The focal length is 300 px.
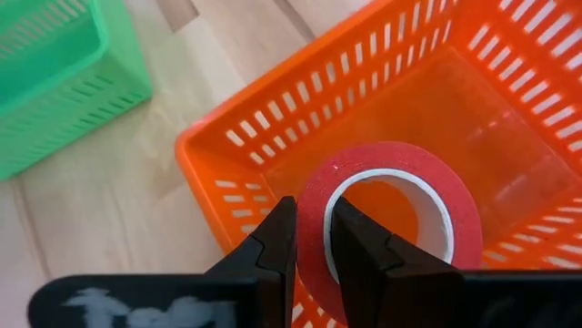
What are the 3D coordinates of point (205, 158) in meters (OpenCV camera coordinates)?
(-0.033, -0.002, 0.116)

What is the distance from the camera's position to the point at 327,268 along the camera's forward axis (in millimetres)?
94

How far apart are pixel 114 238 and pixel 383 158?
160mm

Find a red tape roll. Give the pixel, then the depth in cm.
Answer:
(386,214), 14.8 cm

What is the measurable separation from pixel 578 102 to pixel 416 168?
3.09 inches

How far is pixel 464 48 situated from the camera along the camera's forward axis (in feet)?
0.489

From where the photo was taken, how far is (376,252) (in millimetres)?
67

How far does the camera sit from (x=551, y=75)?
12.2 cm

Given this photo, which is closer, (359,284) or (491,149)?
(359,284)

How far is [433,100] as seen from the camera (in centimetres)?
15.0

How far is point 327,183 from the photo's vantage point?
0.331 feet

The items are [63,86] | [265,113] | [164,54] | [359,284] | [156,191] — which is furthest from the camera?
[164,54]

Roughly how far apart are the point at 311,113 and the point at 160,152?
96 millimetres

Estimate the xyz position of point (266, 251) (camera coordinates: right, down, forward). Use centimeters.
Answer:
(-0.5, 2.0, 6.6)

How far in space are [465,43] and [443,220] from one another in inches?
3.95

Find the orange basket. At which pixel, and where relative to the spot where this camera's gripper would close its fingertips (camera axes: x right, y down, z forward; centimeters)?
(272,149), offset (-1.9, -2.6, 4.0)

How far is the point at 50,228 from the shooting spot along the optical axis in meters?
0.184

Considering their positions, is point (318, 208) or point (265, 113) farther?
point (265, 113)

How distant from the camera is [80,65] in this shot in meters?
0.141
